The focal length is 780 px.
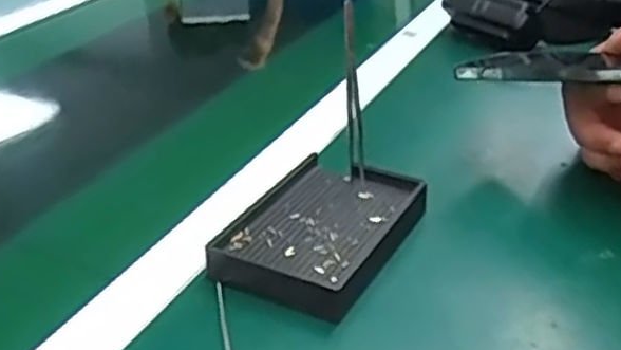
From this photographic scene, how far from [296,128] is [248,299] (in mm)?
218

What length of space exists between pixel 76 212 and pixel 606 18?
1.559 metres

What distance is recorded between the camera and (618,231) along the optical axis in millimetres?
510

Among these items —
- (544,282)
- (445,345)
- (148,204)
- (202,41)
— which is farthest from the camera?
(148,204)

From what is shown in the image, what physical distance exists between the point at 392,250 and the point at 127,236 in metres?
1.679

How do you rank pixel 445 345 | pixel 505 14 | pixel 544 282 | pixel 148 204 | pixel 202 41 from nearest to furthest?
1. pixel 445 345
2. pixel 544 282
3. pixel 505 14
4. pixel 202 41
5. pixel 148 204

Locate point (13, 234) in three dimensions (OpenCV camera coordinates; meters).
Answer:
(-0.724, 0.144, 1.932)

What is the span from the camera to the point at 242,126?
2006mm

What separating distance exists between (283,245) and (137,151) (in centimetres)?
171.7

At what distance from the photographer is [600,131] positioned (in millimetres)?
520

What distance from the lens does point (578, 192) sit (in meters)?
0.563

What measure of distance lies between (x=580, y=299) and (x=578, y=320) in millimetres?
23

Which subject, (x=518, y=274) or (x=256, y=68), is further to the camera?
(x=256, y=68)

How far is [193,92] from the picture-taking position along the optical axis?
2003mm

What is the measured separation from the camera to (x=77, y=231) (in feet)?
6.666

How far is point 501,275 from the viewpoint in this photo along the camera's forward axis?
0.482 metres

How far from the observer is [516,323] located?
438 mm

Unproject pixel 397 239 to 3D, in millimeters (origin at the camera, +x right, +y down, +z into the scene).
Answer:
(55, 41, 492)

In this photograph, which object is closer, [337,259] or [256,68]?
[337,259]

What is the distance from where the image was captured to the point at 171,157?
207.9cm

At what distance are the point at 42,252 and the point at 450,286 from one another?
1.673 meters

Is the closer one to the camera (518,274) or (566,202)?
(518,274)

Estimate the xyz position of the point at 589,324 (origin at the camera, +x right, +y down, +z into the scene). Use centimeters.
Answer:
(15.6, 8.3, 43.1)
